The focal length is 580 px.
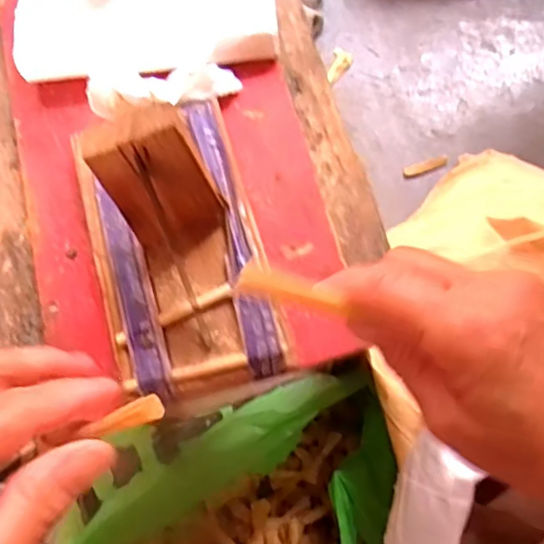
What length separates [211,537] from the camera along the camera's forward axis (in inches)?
20.54

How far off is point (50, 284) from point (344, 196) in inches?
6.98

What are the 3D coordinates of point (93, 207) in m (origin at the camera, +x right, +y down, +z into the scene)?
(-0.098, -0.035, 0.316)

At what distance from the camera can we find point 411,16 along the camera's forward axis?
2.914 ft

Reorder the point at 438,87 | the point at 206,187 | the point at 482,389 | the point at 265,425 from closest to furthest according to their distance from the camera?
1. the point at 482,389
2. the point at 206,187
3. the point at 265,425
4. the point at 438,87

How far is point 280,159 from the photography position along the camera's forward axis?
0.342 metres

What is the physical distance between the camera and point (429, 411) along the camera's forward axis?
8.84 inches

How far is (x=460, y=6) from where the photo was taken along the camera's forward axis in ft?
2.905

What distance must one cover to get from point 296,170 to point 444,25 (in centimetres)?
67.0

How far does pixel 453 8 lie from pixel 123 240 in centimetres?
78.0

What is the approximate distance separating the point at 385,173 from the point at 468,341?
2.095 ft

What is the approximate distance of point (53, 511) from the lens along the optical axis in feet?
0.678

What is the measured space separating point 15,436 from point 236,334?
0.116 meters

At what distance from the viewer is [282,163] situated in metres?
0.341

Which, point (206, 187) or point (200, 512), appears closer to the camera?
point (206, 187)

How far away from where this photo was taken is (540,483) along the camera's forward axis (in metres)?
0.209

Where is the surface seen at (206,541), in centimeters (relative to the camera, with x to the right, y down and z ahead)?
(-5.9, 24.3, 52.1)

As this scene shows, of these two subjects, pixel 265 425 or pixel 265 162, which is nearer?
pixel 265 162

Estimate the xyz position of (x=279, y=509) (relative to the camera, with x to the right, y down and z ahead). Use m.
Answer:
(0.008, 0.228, 0.556)

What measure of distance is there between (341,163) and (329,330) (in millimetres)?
107

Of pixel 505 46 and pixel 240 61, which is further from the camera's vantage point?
pixel 505 46

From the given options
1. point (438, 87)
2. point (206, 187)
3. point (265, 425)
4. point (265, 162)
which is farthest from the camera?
point (438, 87)

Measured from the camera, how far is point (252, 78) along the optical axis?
360mm
